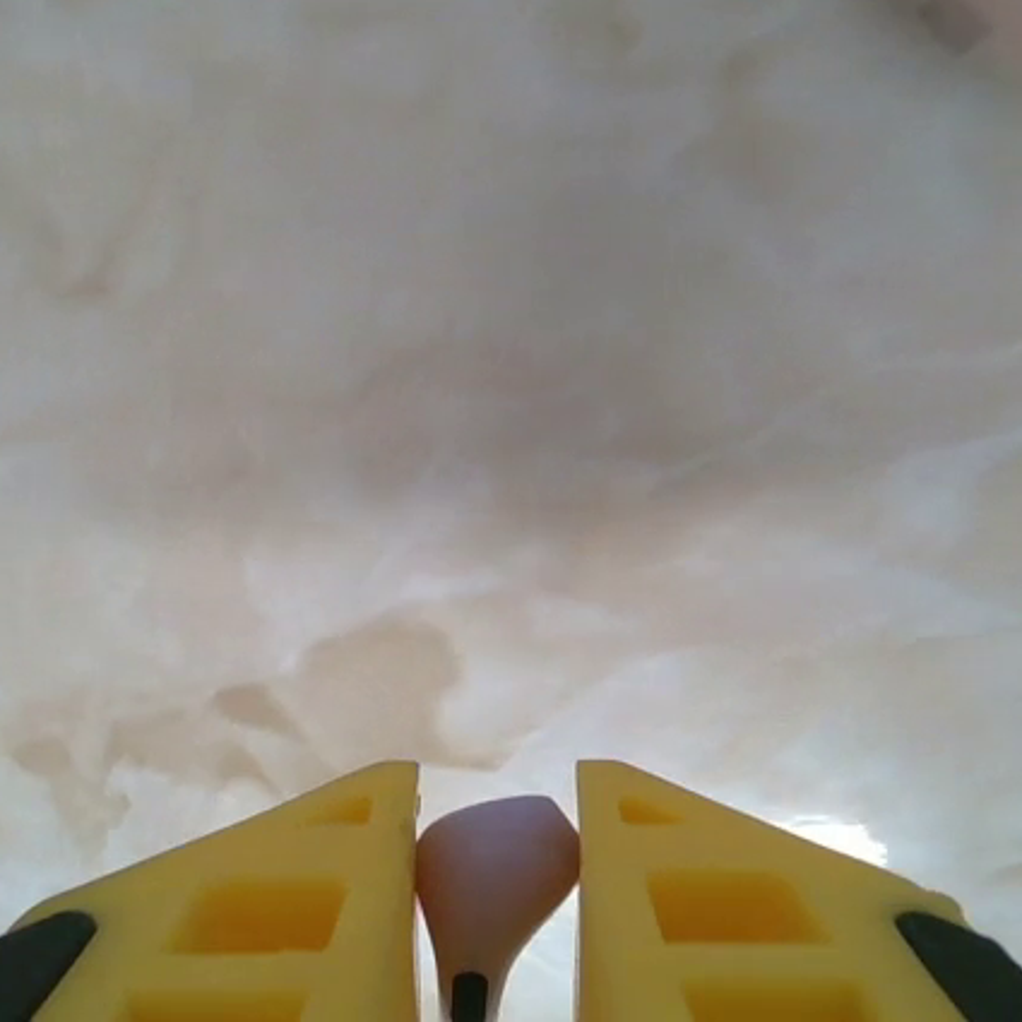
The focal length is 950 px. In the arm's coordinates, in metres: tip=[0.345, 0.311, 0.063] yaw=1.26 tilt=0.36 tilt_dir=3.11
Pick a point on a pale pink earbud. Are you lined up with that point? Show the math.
Pale pink earbud: pixel (494, 864)
Spot straight below the gripper: (499, 812)
Offset right in the image ≈ 0.000 m
Offset up in the image ≈ -0.002 m
Image right, in the arm's axes = (cos(yaw), sin(yaw)) = (cos(1.26), sin(1.26)) = (0.306, 0.952)
Image up, in the arm's axes = (-sin(yaw), cos(yaw)) = (-0.952, 0.306)
Move = offset right * image right + offset up * image up = 0.000 * (0.306, 0.952) + (-0.002) * (-0.952, 0.306) = (0.002, -0.001) m
Target = tip + move = (0.345, 0.311) + (0.002, -0.001) = (0.347, 0.310) m
Length of the move = sqrt(0.002^2 + (-0.001)^2) = 0.002 m
Lined up (within 0.02 m)? 0.002 < 0.02, so yes
